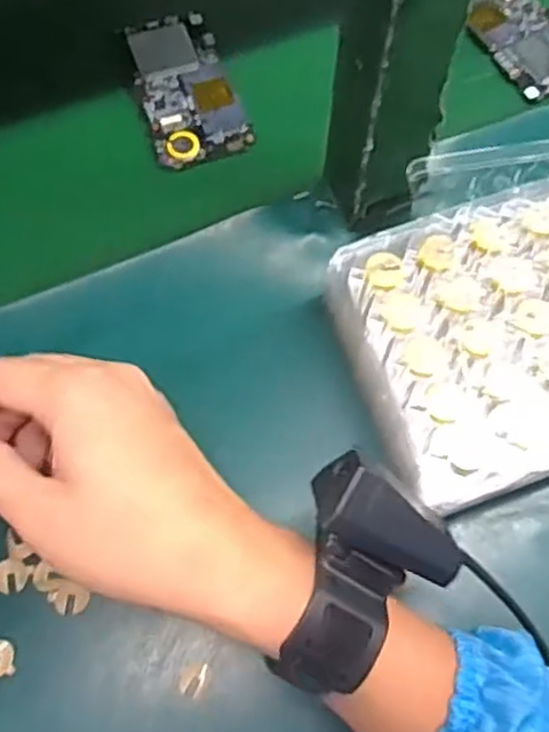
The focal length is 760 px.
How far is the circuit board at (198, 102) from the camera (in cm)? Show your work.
Edge pixels: (165, 17), (212, 160)
Actual size ≈ 10.4 cm
Size in the image = √((212 − 165)² + (160 − 17)²) = 151 px
Depth = focal length × actual size ÷ size in the image = 760 × 10.4 ÷ 151 = 52.3 cm
